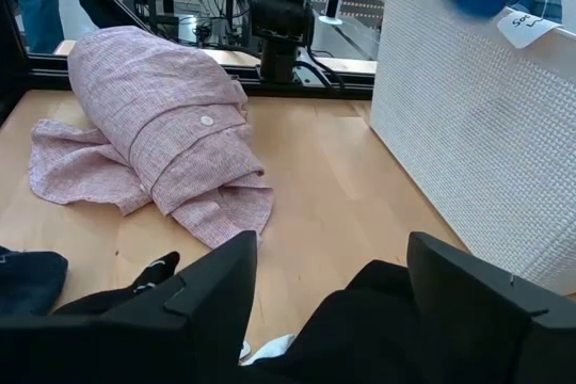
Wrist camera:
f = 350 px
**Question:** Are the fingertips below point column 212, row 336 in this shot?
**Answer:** No

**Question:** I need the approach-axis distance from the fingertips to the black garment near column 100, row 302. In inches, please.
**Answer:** 3.1 in

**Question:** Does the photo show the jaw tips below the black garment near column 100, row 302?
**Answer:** No

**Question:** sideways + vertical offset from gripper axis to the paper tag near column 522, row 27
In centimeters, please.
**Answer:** Right 15.2 cm; up 8.2 cm

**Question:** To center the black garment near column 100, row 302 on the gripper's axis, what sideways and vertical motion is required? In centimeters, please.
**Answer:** Left 13.8 cm; down 8.4 cm

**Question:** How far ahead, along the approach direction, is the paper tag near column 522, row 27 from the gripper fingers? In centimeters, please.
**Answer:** 18.9 cm

